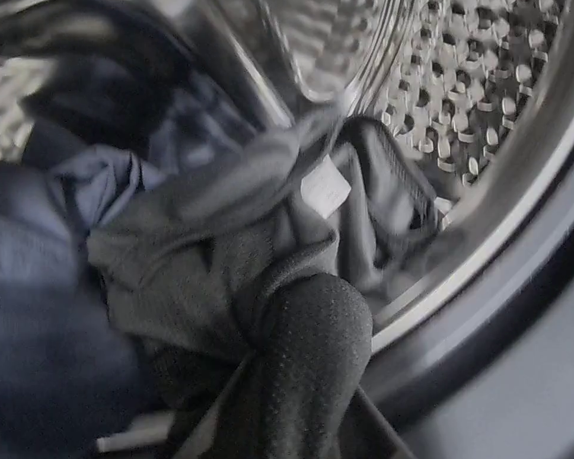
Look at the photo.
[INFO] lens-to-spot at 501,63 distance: 21.5 cm
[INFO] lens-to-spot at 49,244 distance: 12.6 cm
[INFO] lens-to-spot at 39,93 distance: 20.2 cm
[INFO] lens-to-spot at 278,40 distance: 22.5 cm
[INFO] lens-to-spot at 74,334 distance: 10.1 cm
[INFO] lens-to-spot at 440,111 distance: 28.8 cm
